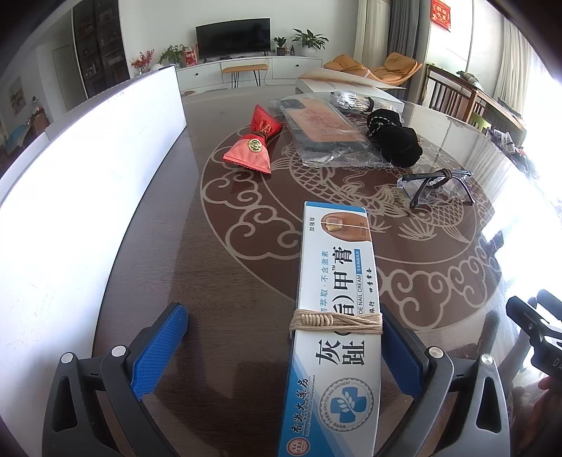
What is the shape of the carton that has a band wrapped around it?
A long rectangular box
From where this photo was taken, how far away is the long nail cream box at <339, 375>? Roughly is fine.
~7cm.
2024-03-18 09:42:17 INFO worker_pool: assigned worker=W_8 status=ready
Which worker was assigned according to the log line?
The assigned worker was W_8.
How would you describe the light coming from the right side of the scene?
Bright light enters from the right and produces strong reflections.
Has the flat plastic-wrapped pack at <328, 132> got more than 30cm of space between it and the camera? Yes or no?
No.
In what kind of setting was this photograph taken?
A home living area
